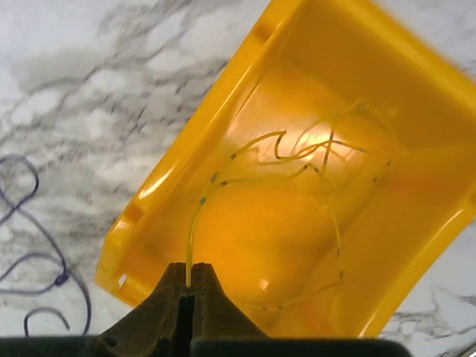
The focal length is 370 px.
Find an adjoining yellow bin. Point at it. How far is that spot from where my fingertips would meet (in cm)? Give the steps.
Where the fingertips would meet: at (192, 273), depth: about 14.9 cm
Adjoining yellow bin: at (319, 54), depth: about 18.2 cm
Forward = object depth - fingertip depth = 18.2 - 14.9 = 3.3 cm
Right of the fingertips: about 6.1 cm
Down from the fingertips: about -10.3 cm
Straight-line distance = sqrt(forward^2 + right^2 + down^2) = sqrt(3.3^2 + 6.1^2 + (-10.3)^2) = 12.4 cm
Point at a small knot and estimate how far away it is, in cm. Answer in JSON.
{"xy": [63, 278], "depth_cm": 23.8}
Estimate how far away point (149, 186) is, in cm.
15.3
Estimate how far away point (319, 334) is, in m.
0.19
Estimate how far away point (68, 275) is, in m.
0.24
